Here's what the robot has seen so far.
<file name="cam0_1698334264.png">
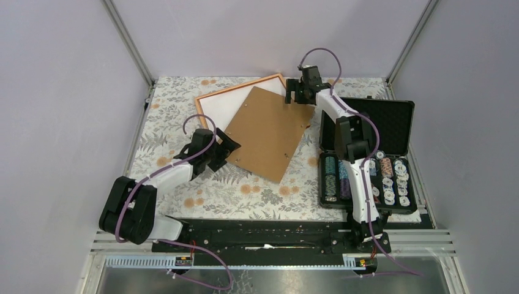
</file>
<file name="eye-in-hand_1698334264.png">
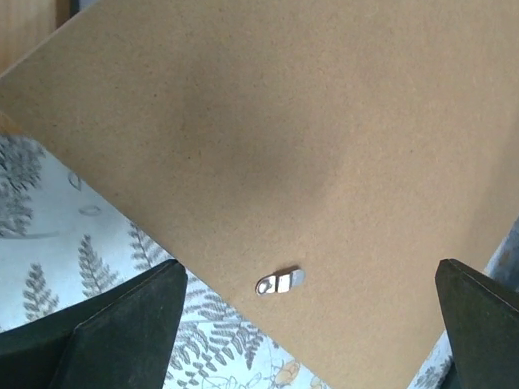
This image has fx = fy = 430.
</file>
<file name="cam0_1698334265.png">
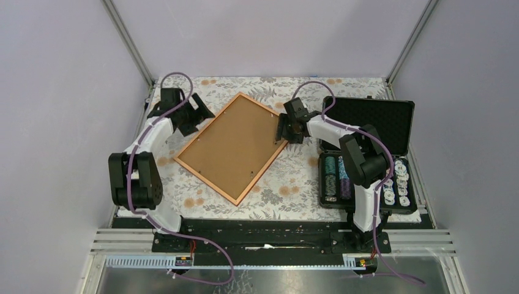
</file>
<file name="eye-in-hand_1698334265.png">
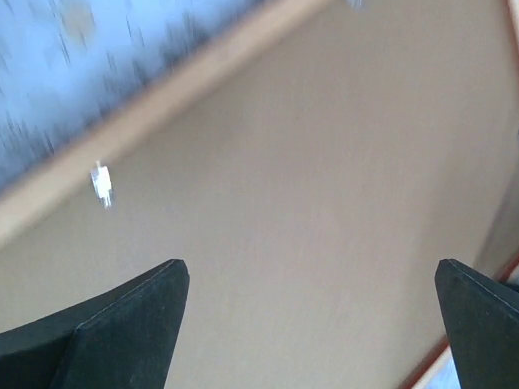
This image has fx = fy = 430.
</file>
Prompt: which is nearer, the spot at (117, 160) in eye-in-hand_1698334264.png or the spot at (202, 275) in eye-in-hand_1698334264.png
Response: Going with the spot at (117, 160) in eye-in-hand_1698334264.png.

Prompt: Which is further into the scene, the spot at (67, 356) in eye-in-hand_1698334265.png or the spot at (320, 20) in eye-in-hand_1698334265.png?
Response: The spot at (320, 20) in eye-in-hand_1698334265.png is the more distant one.

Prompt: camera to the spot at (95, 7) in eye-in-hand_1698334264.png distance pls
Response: Maybe 119 mm.

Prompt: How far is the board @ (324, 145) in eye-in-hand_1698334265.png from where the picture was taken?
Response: Maybe 276 mm.

